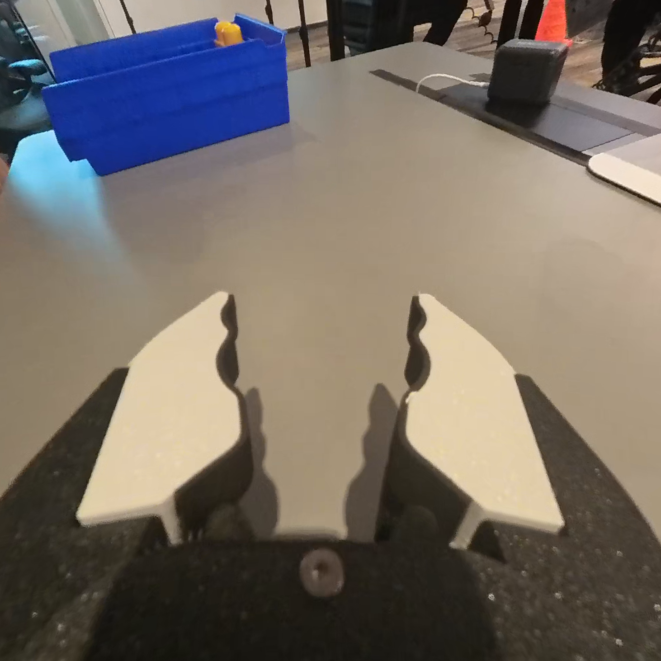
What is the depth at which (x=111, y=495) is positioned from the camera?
62 mm

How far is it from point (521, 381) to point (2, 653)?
10.1 centimetres

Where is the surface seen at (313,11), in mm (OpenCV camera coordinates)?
(-208, -3879, 4322)

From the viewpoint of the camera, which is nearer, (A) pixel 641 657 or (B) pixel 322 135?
(A) pixel 641 657

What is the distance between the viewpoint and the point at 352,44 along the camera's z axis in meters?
2.236

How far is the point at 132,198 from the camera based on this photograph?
407 mm

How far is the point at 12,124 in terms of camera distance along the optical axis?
5.799 feet

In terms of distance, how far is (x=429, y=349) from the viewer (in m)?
0.098

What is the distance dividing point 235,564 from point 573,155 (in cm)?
47.1

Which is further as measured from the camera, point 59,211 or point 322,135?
point 322,135

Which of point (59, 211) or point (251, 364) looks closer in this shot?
point (251, 364)

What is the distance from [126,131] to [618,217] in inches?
20.36

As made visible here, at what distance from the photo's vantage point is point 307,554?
5.2 centimetres

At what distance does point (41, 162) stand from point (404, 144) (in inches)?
19.64

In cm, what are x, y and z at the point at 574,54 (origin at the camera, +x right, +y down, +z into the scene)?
(197.1, -223.0, 291.3)

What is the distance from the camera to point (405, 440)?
73 millimetres

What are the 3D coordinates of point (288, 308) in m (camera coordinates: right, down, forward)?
(-0.031, -0.017, 0.271)

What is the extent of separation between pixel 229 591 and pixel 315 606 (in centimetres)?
1.1

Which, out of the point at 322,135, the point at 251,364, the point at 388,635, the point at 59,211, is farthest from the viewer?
the point at 322,135

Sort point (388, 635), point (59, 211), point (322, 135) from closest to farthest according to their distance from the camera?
point (388, 635)
point (59, 211)
point (322, 135)

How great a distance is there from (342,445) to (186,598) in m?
0.157

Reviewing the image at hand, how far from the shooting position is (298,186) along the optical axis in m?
0.390

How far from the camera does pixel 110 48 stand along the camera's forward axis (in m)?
0.513
